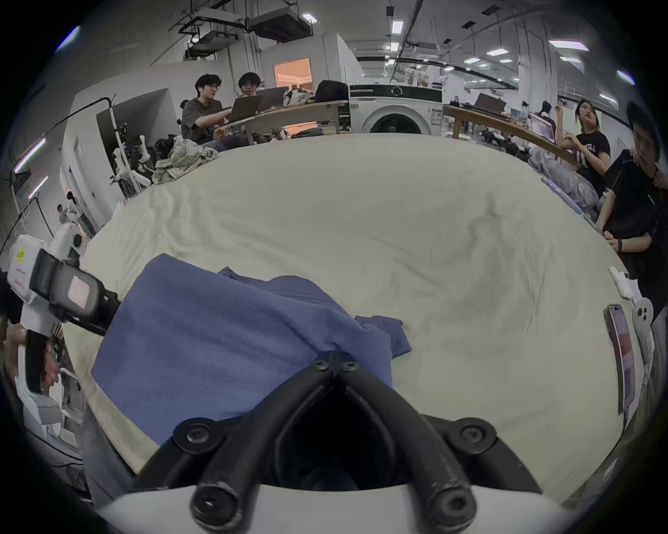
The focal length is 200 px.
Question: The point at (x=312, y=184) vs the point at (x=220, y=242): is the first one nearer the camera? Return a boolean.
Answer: false

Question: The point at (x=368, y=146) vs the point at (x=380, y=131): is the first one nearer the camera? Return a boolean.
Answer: true

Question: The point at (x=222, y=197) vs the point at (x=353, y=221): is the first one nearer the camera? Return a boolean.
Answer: false

